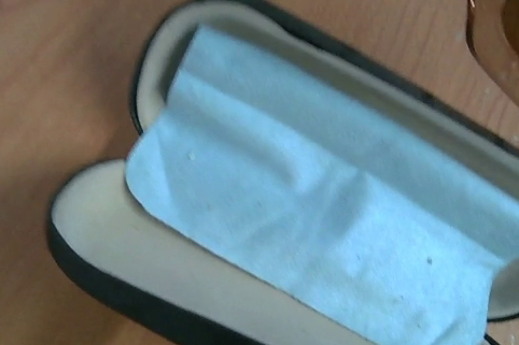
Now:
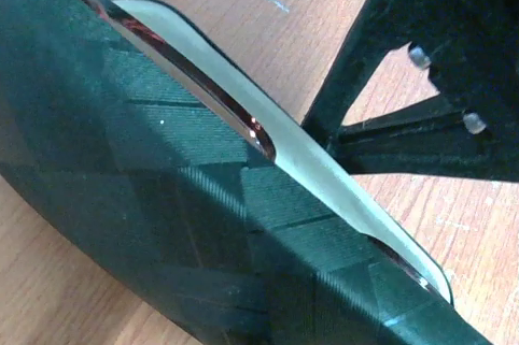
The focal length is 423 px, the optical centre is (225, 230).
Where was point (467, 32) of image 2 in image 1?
out of view
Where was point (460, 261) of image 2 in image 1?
out of view
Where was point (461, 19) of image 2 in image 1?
out of view
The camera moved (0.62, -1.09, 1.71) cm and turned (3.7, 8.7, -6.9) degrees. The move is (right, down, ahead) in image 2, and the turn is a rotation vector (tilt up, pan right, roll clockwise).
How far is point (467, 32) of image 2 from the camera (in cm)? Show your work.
Match in image 1: out of view, so can't triangulate
Depth by eye ≈ 8.1 cm
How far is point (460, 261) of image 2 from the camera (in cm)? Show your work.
Match in image 1: out of view, so can't triangulate
Depth by eye ≈ 19.1 cm
